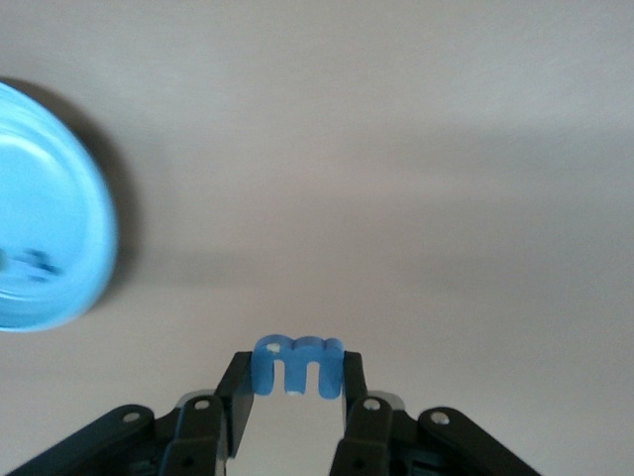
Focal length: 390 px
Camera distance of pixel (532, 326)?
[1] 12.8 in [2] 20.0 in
1
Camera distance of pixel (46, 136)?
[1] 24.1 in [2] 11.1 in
2
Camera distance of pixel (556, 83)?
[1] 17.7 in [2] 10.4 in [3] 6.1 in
2
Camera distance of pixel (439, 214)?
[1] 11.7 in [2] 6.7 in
1
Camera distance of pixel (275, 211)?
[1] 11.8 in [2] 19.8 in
1
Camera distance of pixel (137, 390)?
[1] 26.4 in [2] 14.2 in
2
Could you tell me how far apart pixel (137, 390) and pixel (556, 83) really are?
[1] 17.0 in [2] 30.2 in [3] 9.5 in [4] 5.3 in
1
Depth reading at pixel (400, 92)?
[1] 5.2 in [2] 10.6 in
2
